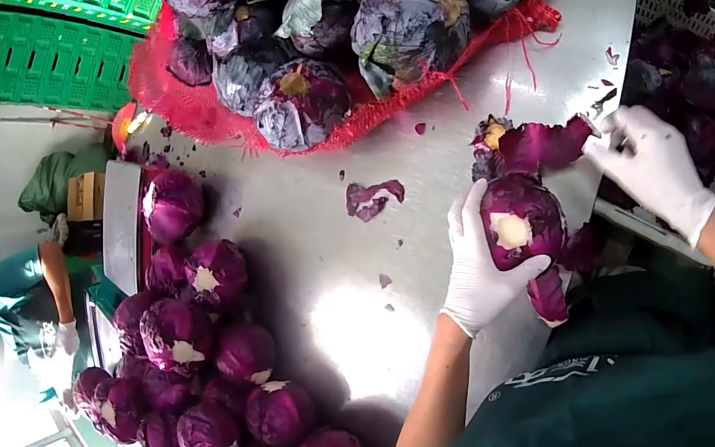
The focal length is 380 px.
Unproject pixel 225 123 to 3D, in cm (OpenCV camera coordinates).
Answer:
(-23.1, -17.0, 60.2)

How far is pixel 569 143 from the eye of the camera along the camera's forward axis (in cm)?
37.7

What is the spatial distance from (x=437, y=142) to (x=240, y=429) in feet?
1.701

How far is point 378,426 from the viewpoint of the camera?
538 millimetres

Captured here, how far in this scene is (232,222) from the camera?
0.660m

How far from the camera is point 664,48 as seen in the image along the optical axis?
588mm

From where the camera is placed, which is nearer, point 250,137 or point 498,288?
point 498,288

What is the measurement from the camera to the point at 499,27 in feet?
1.284

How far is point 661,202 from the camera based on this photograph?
0.238 metres

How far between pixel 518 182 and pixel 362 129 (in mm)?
213

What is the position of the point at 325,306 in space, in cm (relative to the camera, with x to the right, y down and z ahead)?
(-5.2, 12.5, 56.7)

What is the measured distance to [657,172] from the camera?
0.237m

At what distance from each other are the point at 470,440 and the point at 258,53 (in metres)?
0.534

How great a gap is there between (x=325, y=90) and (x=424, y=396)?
368mm

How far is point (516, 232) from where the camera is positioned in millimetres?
340

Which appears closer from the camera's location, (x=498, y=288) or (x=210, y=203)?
(x=498, y=288)

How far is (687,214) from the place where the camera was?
21.8 centimetres

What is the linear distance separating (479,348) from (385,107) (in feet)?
1.092

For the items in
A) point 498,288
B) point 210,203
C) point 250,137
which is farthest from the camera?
point 210,203

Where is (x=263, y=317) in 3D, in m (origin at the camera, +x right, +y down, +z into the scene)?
(-0.170, 0.160, 0.636)

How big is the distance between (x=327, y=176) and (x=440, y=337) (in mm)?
311

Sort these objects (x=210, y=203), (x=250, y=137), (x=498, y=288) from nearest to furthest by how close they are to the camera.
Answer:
(x=498, y=288), (x=250, y=137), (x=210, y=203)
